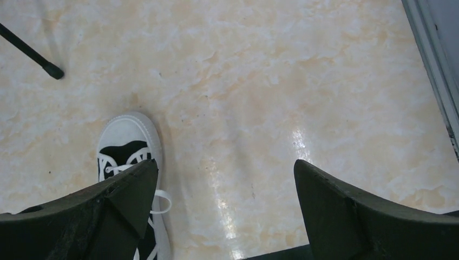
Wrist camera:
[request] How far must the end effector move forward until its tips are level with the sneaker?
[a] 19.5 cm
[b] 11.6 cm
[c] 6.9 cm
[d] 4.1 cm
[reply] b
[request] Tell me the sideways distance I'd have to cover to line up with the sneaker.
[a] right: 13.5 cm
[b] left: 13.5 cm
[reply] b
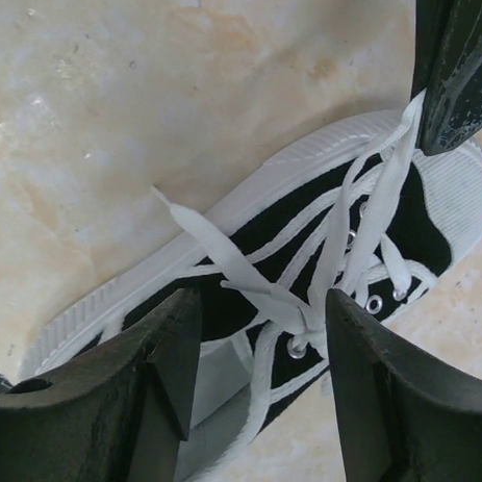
[request] How far must the end effector move forward until its tips are level with the sneaker?
[a] 2.7 cm
[b] 0.6 cm
[c] 1.2 cm
[reply] a
[request] Tell me the sideways distance I'd have to cover to line up with the sneaker.
[a] left: 3.9 cm
[b] right: 3.9 cm
[reply] b
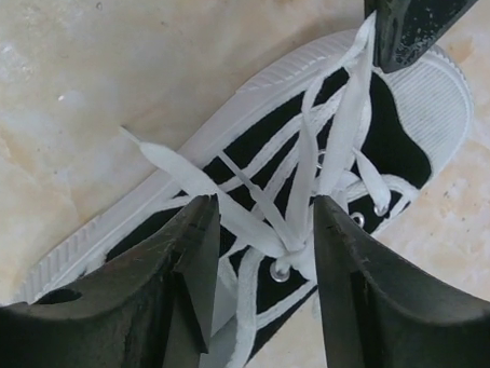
[request] How far must the end effector move forward until its tips are level with the sneaker?
[a] 3.0 cm
[b] 4.2 cm
[reply] b
[request] Tell me the sideways distance I'd have to cover to line up with the sneaker.
[a] left: 2.7 cm
[b] right: 2.7 cm
[reply] b
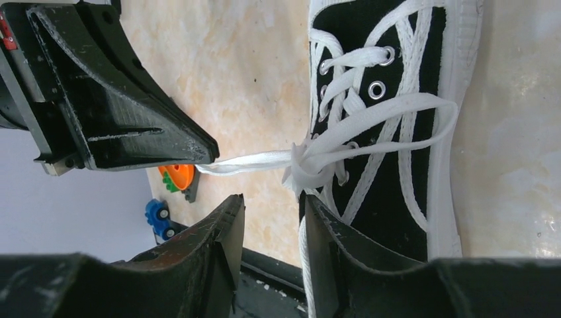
[request] How far must the end effector move forward until its tips are level with the shoe?
[a] 2.7 cm
[b] 5.6 cm
[c] 1.9 cm
[d] 3.9 cm
[reply] d
[request] Tell me the sideways distance I'd have to cover to line up with the sole.
[a] left: 8.5 cm
[b] right: 8.5 cm
[reply] b
